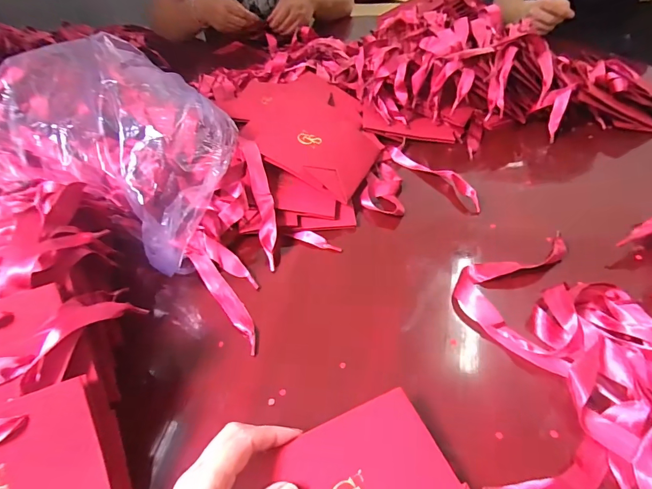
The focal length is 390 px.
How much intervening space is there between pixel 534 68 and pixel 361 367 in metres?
0.52

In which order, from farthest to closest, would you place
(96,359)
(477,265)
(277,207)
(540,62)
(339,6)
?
(339,6)
(540,62)
(277,207)
(477,265)
(96,359)

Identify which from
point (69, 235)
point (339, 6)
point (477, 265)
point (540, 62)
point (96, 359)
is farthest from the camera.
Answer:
point (339, 6)

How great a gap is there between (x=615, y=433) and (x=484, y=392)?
89 mm

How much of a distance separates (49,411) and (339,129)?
17.84 inches

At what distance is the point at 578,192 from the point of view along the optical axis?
51.7cm

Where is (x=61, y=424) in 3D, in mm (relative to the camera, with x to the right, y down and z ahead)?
(-175, 119, 248)

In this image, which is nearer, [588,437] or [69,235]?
[588,437]

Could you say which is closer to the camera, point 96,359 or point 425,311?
point 96,359

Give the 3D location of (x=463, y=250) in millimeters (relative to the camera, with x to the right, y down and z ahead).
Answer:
(151, 6, 446)

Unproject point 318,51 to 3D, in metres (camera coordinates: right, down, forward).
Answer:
(-0.016, -0.375, 0.767)

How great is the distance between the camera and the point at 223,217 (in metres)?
0.44

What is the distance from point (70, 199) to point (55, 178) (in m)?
0.07

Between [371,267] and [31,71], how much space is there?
477 millimetres

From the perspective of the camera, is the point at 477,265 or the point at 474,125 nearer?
the point at 477,265

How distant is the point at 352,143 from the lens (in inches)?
21.62

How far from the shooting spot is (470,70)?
0.59m

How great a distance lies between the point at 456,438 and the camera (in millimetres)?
307

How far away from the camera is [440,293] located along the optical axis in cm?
40.3

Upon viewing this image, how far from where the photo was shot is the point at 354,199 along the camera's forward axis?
19.96 inches

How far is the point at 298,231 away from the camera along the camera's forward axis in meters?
0.47

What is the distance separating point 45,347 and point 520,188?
1.793 feet

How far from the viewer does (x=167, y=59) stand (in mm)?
844
